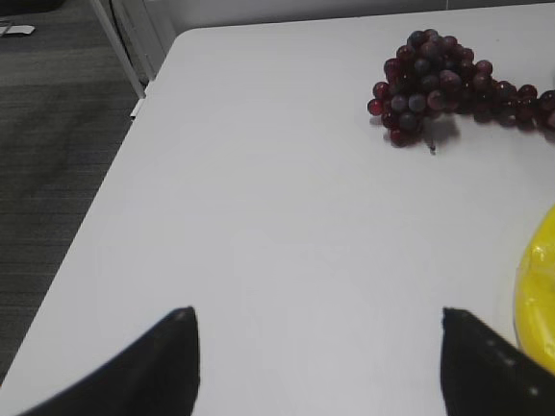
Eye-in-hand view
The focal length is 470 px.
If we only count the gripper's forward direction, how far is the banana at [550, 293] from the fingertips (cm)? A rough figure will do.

18cm in the pointing direction.

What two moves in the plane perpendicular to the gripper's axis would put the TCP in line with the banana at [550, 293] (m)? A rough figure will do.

It's 0.16m right and 0.09m down.

